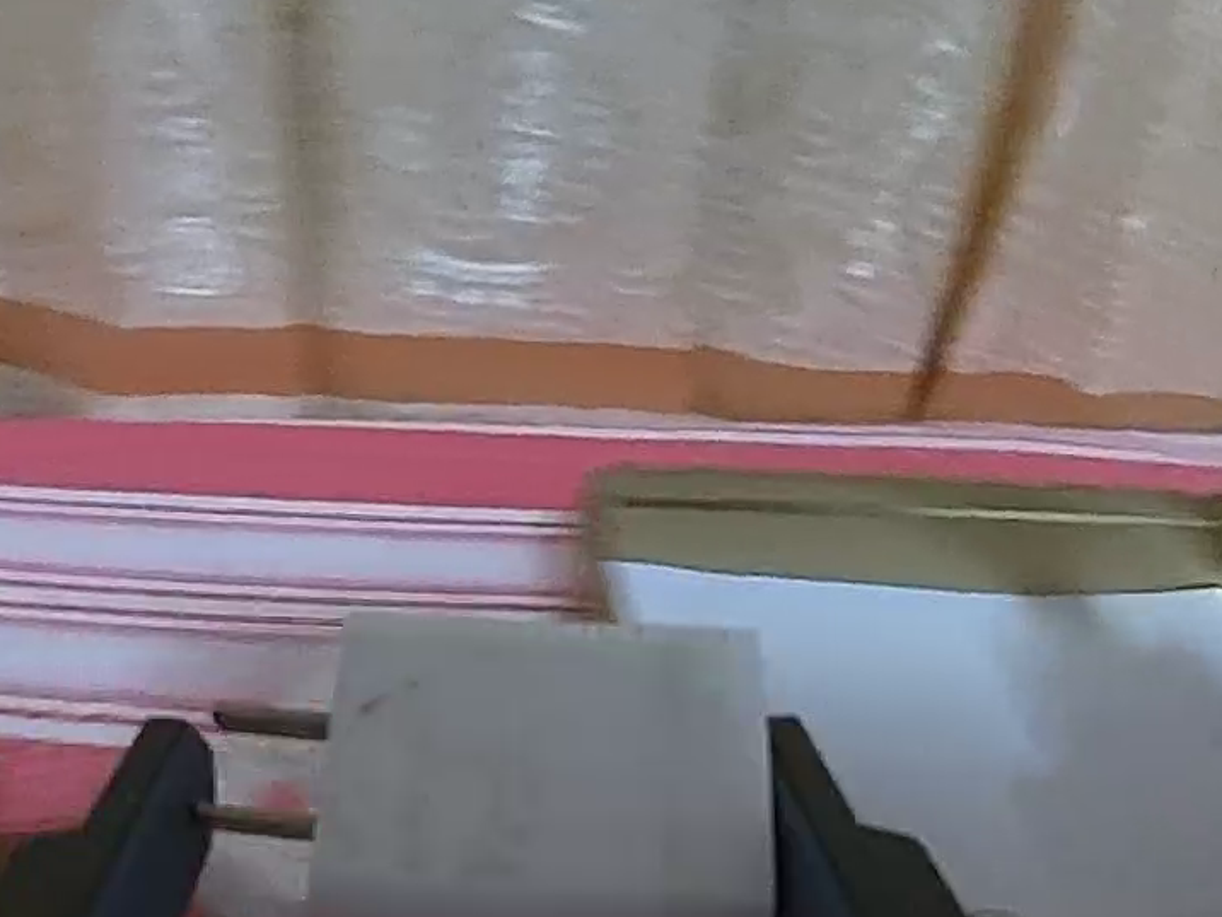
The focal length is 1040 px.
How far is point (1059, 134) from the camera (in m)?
0.362
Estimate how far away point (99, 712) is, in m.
0.265
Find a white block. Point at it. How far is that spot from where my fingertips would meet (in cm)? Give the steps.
Where the fingertips would meet: at (468, 746), depth ≈ 13.1 cm
White block: at (523, 788), depth ≈ 10.0 cm
Ahead = object depth - fingertip depth = 10.0 - 13.1 = -3.1 cm
Right of the fingertips ≈ 0.5 cm
Down from the fingertips ≈ -0.4 cm
Straight-line distance = sqrt(ahead^2 + right^2 + down^2) = sqrt((-3.1)^2 + 0.5^2 + (-0.4)^2) = 3.2 cm
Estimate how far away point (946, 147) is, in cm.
37.7
